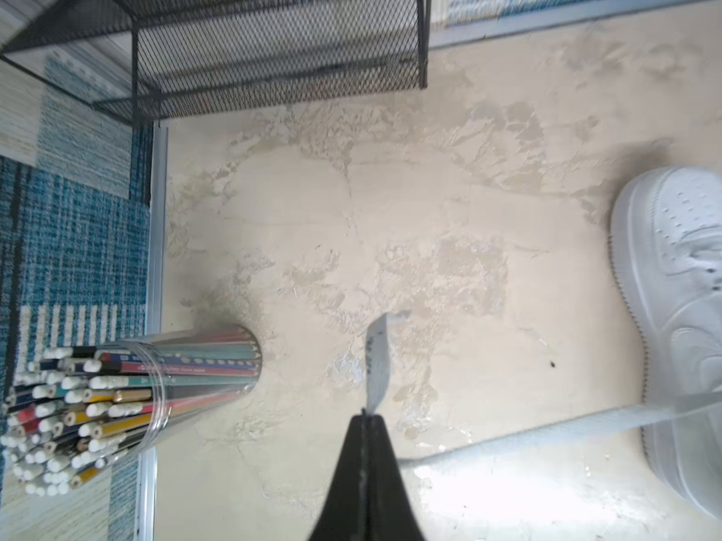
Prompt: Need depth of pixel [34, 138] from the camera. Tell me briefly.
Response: The distance from the camera to pixel [34, 138] is 13.3 inches.

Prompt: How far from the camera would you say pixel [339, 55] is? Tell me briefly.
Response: Pixel [339, 55] appears at a camera distance of 15.2 inches.

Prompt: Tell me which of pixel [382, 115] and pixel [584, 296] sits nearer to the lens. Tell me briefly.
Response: Of pixel [382, 115] and pixel [584, 296], nearest the camera position is pixel [584, 296].

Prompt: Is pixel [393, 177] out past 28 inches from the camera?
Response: No.

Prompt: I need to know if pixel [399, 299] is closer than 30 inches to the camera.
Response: Yes.

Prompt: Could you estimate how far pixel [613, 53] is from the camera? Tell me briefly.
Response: The camera sees pixel [613, 53] at a depth of 12.5 inches.

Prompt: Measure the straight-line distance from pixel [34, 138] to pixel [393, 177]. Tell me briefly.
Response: Between pixel [34, 138] and pixel [393, 177], the distance is 15.8 inches.

